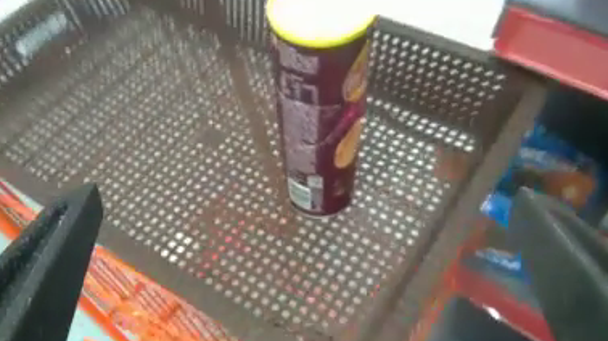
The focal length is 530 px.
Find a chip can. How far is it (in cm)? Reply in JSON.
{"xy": [322, 98], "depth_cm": 36.0}
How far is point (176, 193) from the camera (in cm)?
52.6
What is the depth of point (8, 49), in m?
0.582
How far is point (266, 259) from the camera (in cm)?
48.0
